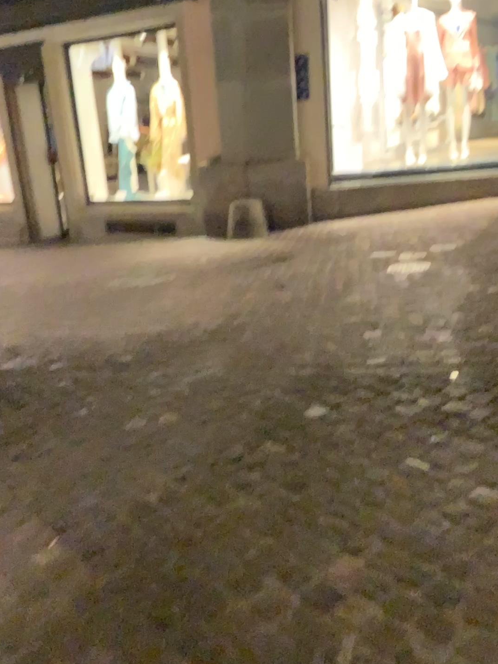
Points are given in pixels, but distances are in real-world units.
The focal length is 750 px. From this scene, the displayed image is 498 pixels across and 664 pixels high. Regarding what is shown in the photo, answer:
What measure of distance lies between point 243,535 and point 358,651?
569 mm

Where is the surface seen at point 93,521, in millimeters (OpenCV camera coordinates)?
(-494, 601, 2399)

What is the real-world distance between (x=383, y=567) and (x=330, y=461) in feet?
1.94

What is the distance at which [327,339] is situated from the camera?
12.3 feet

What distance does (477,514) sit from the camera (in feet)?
6.92

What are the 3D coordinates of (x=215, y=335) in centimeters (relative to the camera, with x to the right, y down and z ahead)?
(-18, 2, 408)

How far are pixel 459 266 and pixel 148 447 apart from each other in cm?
256

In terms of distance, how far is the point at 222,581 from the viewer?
6.61 feet

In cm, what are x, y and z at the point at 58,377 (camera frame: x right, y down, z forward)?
(-95, 23, 375)

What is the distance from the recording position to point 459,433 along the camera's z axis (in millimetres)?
2592

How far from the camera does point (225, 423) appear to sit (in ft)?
9.58

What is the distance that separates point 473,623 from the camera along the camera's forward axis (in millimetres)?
1726

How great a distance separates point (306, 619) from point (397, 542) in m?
0.37

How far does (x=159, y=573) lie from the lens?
209 cm

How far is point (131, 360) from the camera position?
386cm

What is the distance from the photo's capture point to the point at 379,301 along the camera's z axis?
4188 millimetres

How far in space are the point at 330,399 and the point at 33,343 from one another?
77.6 inches
